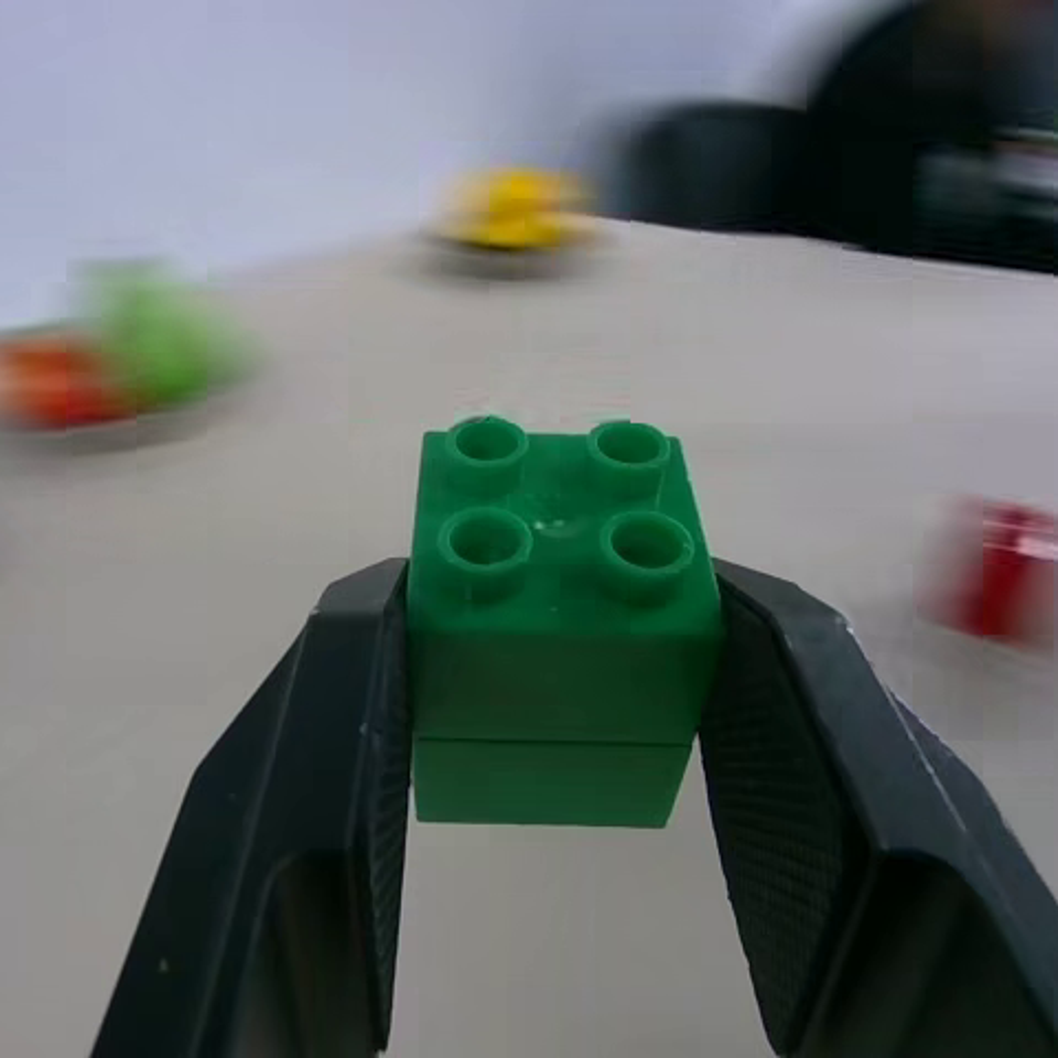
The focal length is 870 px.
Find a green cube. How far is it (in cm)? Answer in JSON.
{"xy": [560, 629], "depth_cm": 8.4}
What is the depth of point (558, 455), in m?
0.103
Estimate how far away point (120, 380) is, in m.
0.497
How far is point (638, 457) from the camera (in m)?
0.102
